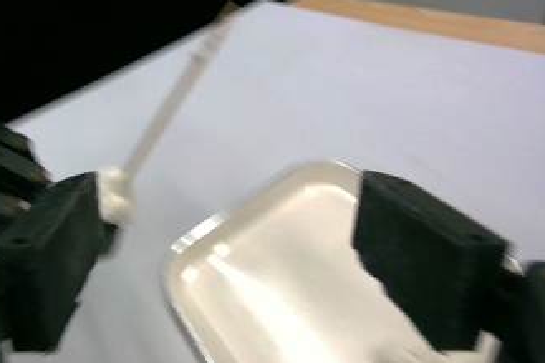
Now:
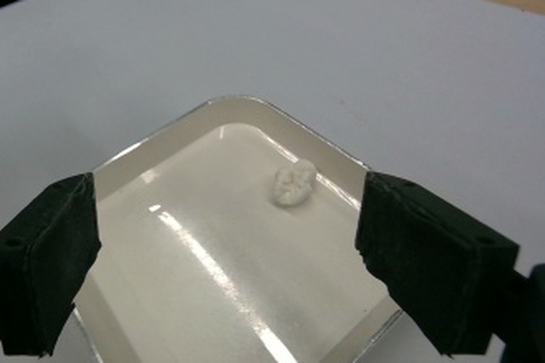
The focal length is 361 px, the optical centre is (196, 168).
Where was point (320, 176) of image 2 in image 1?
hidden
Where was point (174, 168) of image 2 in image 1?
[268, 223]
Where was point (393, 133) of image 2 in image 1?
[470, 188]
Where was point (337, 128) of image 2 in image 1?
hidden
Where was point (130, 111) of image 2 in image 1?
[220, 174]
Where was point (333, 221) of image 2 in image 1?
hidden
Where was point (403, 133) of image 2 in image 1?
[480, 188]
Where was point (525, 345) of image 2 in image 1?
on the gripper
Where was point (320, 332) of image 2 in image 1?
out of view
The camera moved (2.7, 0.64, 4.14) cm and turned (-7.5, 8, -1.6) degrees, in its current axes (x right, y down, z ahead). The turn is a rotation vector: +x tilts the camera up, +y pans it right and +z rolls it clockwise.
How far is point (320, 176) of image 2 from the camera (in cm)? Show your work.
Match in image 1: hidden, so can't triangulate
Depth by eye ≈ 19.7 cm
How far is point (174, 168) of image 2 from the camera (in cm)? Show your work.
Match in image 1: (268, 223)
Lens distortion: small
Corrected for the turn = (268, 223) rotated by (7.5, -8, 1.6) degrees = (215, 176)
Disparity in x = 215 - 174 = 41 px
Pixels from centre = 215 - 196 = 19 px
Depth = (focal length * move right - pixels from centre * move ahead) / disparity = (361 * 2.7 - 19 * 4.14) / 41 = (974.7 - 78.66) / 41 = 896.04 / 41 = 21.9 cm
